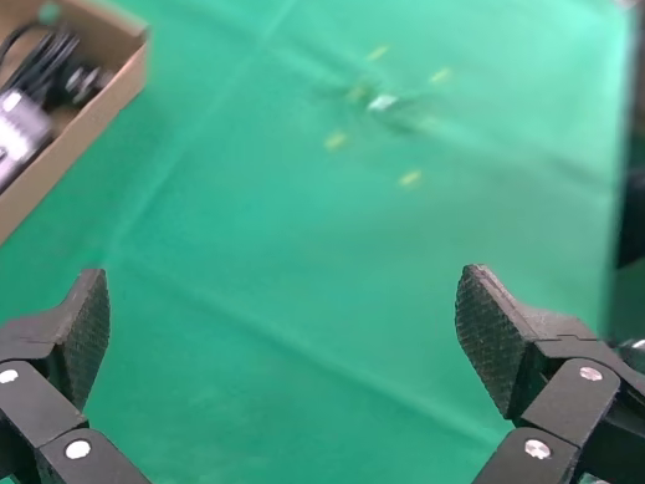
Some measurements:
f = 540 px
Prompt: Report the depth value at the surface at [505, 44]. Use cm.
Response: approx. 57.6 cm

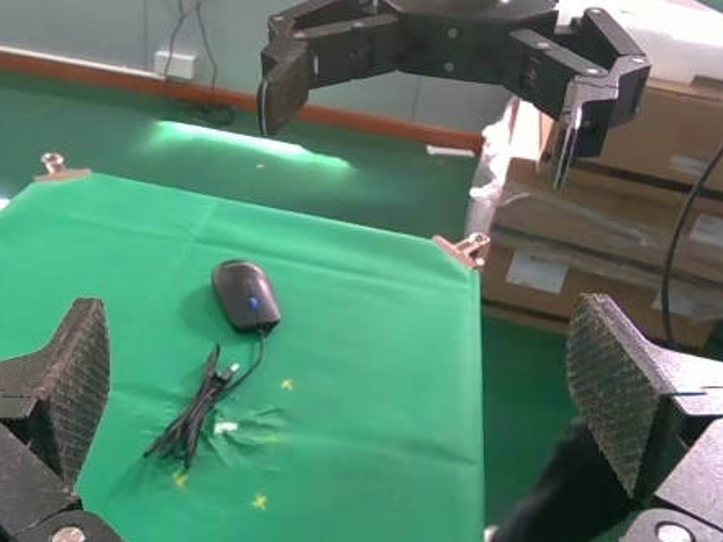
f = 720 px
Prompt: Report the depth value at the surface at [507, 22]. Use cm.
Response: approx. 30.0 cm

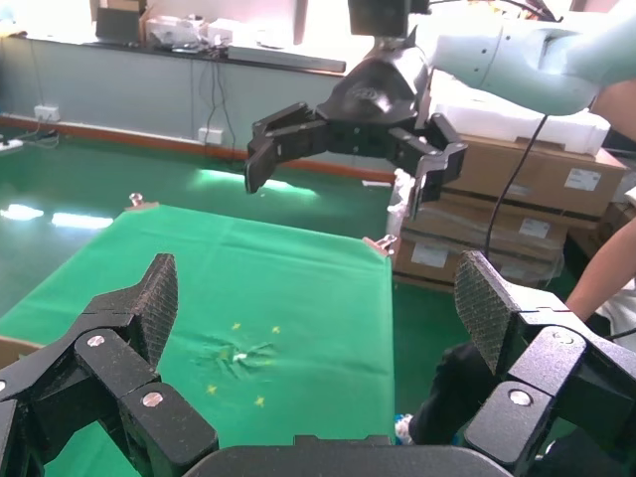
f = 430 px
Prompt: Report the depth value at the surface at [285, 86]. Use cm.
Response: approx. 277.7 cm

